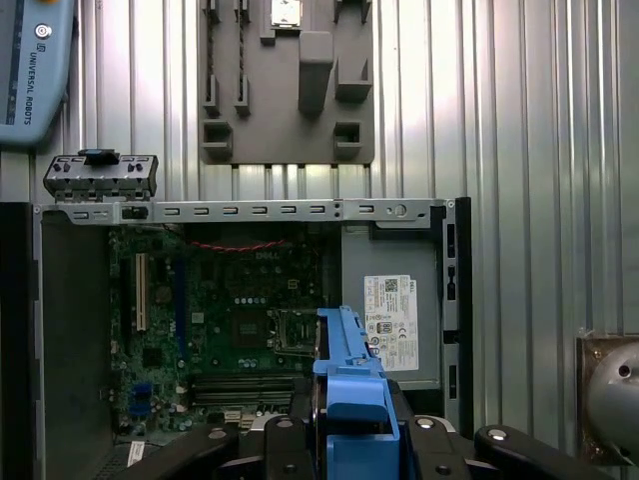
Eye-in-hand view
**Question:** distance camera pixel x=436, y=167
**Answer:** 481 millimeters

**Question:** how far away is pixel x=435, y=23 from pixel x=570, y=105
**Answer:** 198 millimeters

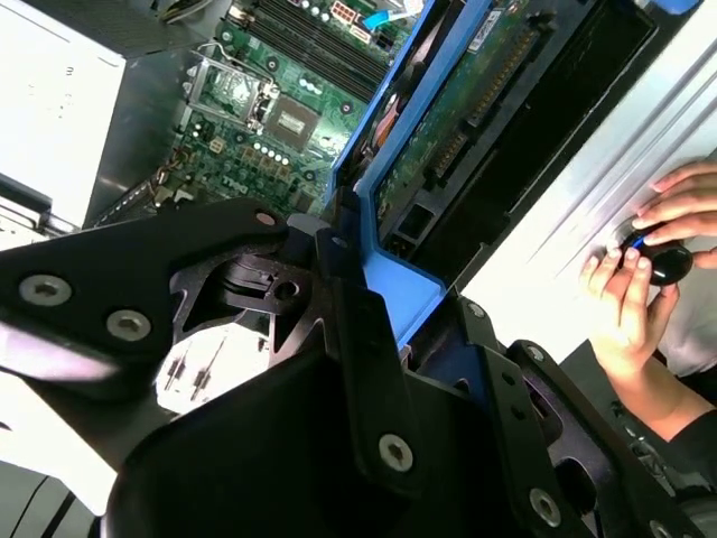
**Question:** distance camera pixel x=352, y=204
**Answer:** 153 millimeters

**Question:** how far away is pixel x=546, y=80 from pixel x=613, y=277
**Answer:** 417 millimeters

